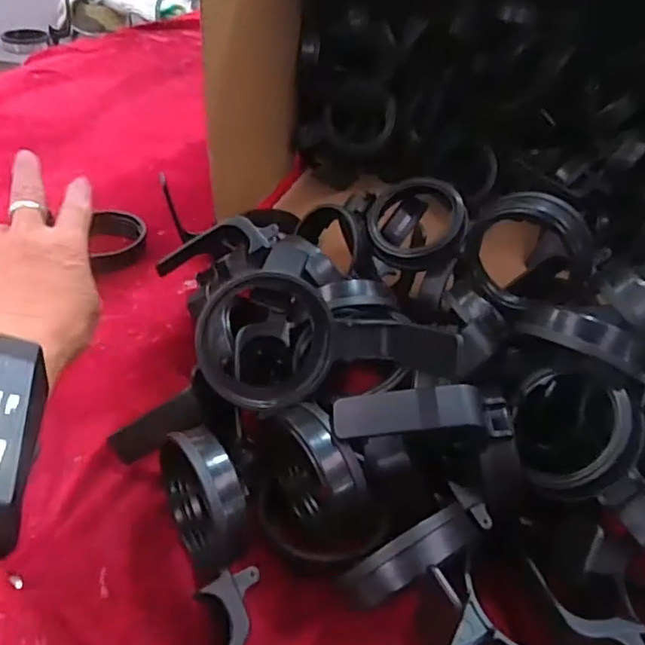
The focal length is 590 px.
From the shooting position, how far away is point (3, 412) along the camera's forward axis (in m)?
0.202

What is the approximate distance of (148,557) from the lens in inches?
12.13

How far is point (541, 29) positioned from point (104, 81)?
59.8 centimetres

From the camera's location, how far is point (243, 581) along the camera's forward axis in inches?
10.92

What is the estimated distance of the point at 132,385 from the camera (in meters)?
0.405

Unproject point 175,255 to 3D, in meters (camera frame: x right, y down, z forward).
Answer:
(-0.100, -0.045, 0.400)

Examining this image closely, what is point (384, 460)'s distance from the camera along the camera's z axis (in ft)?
0.964

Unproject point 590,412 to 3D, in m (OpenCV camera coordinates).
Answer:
(0.154, 0.052, 0.337)

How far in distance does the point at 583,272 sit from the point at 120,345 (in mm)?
313

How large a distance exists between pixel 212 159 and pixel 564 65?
31.3 cm

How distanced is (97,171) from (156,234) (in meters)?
0.142

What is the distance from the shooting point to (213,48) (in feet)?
1.425

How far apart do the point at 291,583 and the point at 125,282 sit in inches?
11.60

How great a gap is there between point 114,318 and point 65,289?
12.6 cm

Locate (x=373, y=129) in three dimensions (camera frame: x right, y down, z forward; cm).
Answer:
(5.0, -19.1, 58.1)

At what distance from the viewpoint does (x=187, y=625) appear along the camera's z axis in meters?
0.285

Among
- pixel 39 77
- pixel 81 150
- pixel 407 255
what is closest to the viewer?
pixel 407 255

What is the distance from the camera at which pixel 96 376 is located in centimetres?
40.5

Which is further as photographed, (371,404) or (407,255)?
(407,255)

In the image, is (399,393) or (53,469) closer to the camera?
(399,393)

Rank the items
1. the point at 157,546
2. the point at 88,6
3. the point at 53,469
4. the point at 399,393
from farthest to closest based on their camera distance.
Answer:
the point at 88,6 → the point at 53,469 → the point at 157,546 → the point at 399,393

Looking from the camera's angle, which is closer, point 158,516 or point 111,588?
point 111,588

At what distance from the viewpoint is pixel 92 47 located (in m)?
0.946
